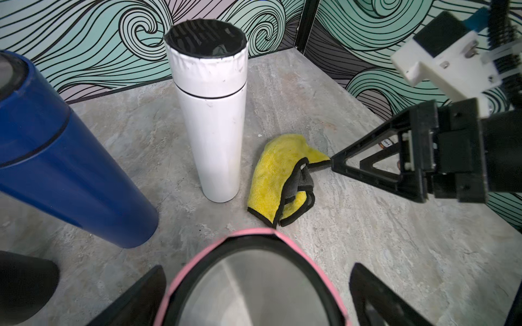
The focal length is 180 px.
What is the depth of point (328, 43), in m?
0.577
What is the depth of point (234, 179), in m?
0.268
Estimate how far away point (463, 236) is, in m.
0.333
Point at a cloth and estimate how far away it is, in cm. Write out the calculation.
Position in the image: (281, 197)
Opposite edges: (255, 168), (312, 192)
Apparent span = sqrt((312 - 255)^2 + (192 - 168)^2) = 62 px
True span ≈ 10.5 cm
Distance = focal length * true span / apparent span = 180 * 10.5 / 62 = 30.5 cm
